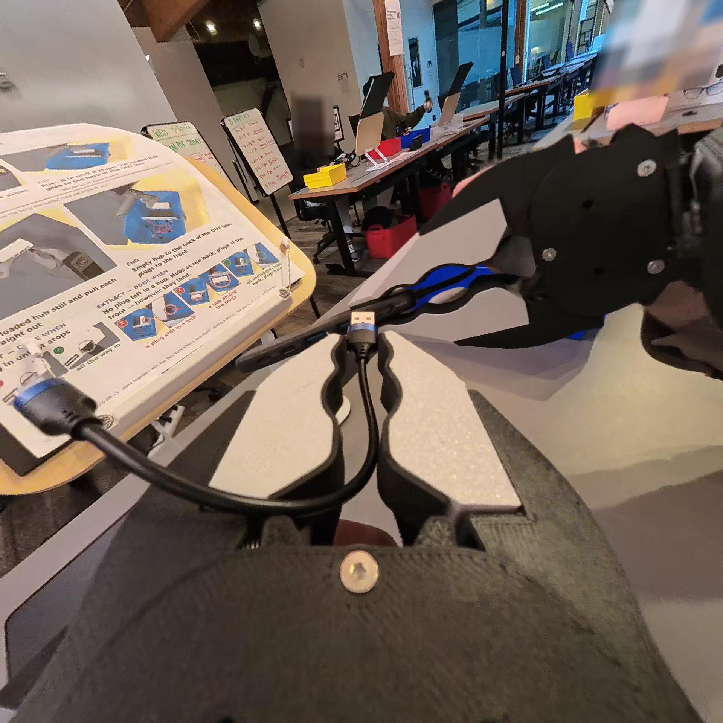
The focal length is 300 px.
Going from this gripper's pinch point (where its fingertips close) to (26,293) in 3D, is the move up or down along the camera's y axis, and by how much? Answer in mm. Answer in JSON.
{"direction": "up", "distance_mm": 45}

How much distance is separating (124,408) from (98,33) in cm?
496.3

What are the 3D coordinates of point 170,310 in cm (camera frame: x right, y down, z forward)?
(-18.1, -4.8, 28.7)

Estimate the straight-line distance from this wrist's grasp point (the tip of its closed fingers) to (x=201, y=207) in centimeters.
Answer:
31.4

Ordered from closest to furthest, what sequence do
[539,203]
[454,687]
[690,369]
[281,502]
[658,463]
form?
1. [454,687]
2. [281,502]
3. [539,203]
4. [690,369]
5. [658,463]

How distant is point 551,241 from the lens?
0.141 meters

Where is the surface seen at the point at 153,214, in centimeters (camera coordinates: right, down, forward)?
(-21.7, -15.4, 31.7)

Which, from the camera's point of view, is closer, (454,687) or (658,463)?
(454,687)

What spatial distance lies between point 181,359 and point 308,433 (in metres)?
0.243

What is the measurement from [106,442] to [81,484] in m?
2.138

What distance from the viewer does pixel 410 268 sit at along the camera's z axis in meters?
0.169

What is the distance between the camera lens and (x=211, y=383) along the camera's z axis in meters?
1.989

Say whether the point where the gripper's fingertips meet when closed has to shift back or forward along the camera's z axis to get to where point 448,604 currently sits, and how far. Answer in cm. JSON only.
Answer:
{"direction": "back", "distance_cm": 9.7}

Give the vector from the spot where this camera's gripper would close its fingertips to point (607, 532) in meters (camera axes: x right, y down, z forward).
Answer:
(0.199, 0.149, 0.103)

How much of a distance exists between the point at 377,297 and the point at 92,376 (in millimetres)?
240

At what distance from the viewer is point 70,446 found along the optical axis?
0.226m

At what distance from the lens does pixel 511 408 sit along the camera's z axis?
14.00 inches

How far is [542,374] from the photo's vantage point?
38.1cm

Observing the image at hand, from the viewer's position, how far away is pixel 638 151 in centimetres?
11.9

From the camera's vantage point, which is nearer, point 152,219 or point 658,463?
point 658,463

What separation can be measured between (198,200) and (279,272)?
121 mm

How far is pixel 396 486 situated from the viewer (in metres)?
0.069

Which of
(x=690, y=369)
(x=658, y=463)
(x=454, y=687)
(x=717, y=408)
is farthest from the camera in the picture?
(x=717, y=408)

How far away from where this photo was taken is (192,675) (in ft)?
0.129

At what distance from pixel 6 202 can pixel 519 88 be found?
21.301 feet

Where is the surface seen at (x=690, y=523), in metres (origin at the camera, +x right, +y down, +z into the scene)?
(0.257, 0.127, 0.237)
